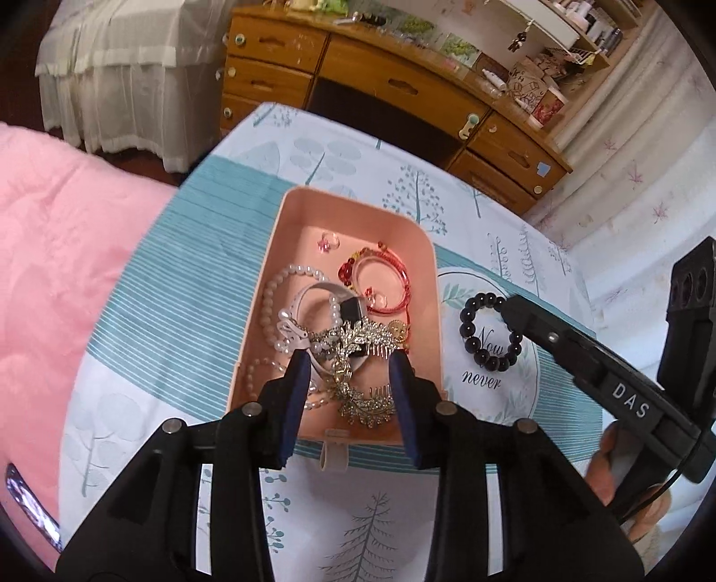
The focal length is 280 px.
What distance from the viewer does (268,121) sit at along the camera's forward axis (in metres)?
0.307

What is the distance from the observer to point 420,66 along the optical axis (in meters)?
0.558

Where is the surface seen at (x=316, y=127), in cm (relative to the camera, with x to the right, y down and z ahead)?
(-4.7, -20.9, 32.9)

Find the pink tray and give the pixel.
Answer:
(278, 251)

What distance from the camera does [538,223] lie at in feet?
2.535

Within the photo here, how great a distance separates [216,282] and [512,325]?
0.682 ft

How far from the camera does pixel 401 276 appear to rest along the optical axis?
0.251m

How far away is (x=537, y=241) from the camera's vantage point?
398 mm

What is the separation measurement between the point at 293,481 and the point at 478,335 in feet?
0.710

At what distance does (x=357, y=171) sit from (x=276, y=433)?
0.972ft

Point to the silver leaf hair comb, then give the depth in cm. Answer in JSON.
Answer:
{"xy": [358, 345], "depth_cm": 17.3}

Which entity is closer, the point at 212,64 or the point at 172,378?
the point at 172,378

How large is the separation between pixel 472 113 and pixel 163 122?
106.0 centimetres

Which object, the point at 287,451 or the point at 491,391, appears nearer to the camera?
the point at 287,451

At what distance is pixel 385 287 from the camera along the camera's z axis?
0.797 ft

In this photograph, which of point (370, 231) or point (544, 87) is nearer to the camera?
point (370, 231)

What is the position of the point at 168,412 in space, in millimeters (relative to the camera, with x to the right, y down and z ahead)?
(-125, 89, 142)

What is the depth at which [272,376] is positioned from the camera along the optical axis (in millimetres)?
177

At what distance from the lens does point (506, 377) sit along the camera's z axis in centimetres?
24.5
